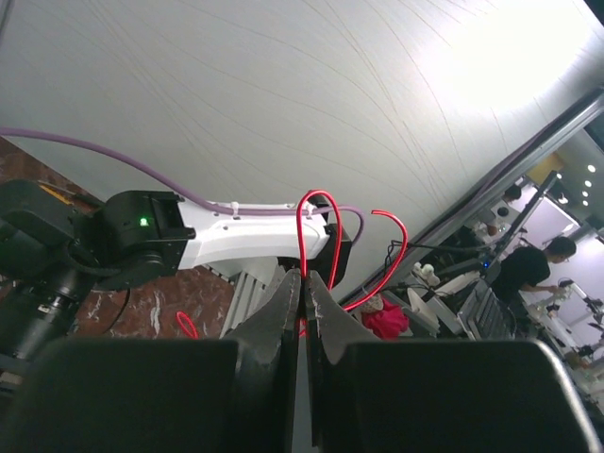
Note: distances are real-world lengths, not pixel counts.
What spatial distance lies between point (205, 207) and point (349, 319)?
311mm

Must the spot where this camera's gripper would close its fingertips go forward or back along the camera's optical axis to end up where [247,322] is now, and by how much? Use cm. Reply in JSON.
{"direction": "back", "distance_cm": 6.0}

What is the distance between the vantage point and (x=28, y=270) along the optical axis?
0.975 ft

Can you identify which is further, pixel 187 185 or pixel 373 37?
pixel 187 185

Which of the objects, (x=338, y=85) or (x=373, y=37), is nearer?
(x=373, y=37)

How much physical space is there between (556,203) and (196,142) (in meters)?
3.873

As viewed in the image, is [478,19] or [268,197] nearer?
[478,19]

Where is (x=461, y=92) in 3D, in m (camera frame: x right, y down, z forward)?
(0.315, -0.267, 0.727)

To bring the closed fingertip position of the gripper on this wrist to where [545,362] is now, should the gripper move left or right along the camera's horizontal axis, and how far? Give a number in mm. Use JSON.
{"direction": "right", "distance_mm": 28}

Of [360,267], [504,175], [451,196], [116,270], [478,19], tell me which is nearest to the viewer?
[116,270]

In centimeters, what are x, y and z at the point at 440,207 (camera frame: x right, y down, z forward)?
(31.7, -4.8, 85.2)

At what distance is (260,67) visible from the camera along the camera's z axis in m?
0.734

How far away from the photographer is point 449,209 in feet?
2.785

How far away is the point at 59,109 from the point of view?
2.668 ft

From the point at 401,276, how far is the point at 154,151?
2.194 ft

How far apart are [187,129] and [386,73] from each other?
0.440 metres

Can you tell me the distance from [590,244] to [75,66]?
378.0 centimetres

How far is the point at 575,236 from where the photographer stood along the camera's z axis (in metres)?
3.147

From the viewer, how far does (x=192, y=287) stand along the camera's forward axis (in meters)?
0.848

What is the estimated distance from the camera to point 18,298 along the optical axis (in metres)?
0.308

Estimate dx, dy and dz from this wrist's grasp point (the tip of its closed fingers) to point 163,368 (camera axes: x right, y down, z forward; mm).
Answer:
(-6, -5, -117)

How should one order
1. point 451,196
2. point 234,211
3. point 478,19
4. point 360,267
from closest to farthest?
1. point 234,211
2. point 478,19
3. point 451,196
4. point 360,267

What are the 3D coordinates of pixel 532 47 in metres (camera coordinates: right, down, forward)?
(0.427, -0.335, 0.680)

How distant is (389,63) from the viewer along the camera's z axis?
71.0cm

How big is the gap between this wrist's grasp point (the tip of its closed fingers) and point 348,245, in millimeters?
309

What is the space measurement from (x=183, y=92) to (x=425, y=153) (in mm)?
531

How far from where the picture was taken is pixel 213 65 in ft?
2.438
